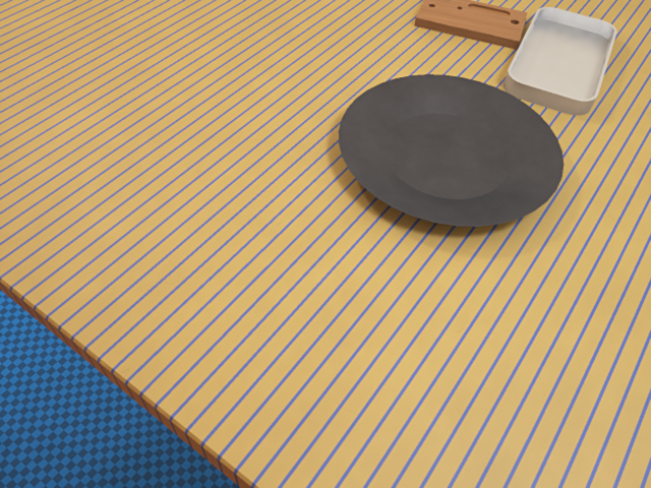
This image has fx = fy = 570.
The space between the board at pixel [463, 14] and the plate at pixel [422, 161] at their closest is 4.2 in.
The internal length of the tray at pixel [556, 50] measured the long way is 6.4 in.
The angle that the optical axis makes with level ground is 51 deg.
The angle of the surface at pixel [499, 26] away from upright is 90 deg.
